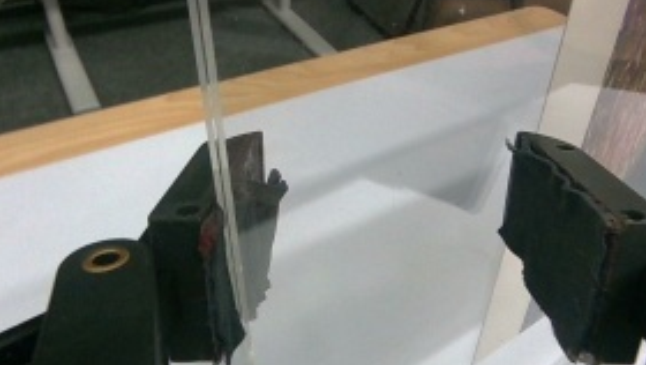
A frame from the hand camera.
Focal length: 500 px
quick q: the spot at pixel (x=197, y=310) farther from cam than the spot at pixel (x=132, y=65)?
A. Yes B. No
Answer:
B.
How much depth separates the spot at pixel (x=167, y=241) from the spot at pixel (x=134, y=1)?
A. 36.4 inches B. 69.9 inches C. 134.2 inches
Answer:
B.
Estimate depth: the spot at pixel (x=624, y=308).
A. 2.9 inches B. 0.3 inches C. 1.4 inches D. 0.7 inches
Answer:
A.
